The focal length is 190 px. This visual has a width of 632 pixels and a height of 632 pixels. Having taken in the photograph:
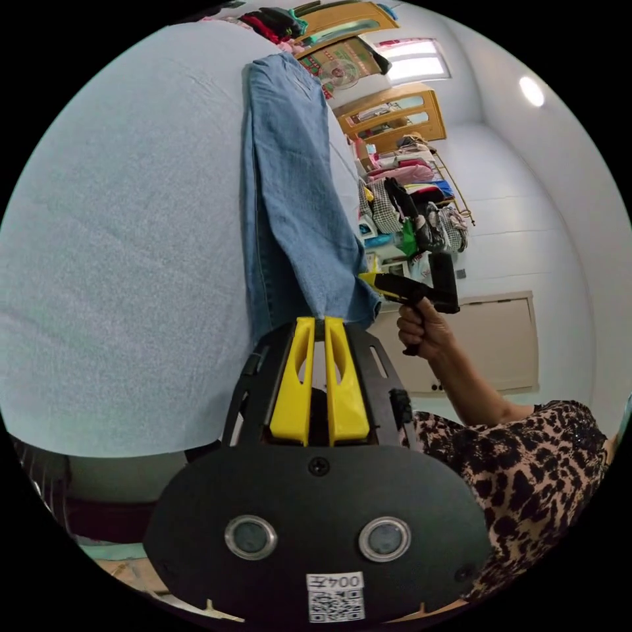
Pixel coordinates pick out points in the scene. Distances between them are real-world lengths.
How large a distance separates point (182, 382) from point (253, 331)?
8.4cm

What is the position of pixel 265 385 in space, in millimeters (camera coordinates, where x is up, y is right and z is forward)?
(-27, -23, 75)

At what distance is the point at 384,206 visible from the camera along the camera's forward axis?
121.9 cm

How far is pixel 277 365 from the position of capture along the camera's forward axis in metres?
0.08

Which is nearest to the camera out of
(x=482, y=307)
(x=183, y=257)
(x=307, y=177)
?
(x=183, y=257)

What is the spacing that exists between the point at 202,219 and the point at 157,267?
6.1 cm

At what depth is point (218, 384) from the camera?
143 millimetres

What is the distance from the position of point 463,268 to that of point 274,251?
2111 mm

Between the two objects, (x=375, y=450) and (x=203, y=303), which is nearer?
(x=375, y=450)

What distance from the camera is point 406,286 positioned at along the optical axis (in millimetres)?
260

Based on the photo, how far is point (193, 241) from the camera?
12.7 cm

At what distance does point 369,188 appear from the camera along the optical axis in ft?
4.26

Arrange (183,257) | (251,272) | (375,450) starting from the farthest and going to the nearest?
(251,272) > (183,257) > (375,450)

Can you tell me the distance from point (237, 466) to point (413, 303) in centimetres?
28.8

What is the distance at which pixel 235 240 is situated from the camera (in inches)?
6.46

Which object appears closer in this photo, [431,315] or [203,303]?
[203,303]

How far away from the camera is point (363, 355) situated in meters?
0.09

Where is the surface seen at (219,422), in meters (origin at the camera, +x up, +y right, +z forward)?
(-0.091, -0.090, 0.139)

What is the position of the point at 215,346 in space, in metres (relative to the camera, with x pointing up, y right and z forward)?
(-0.021, -0.088, 0.144)

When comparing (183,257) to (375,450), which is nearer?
(375,450)

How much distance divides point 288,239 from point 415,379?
1943 mm

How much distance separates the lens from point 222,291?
0.15 meters

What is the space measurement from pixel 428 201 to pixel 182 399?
6.988ft
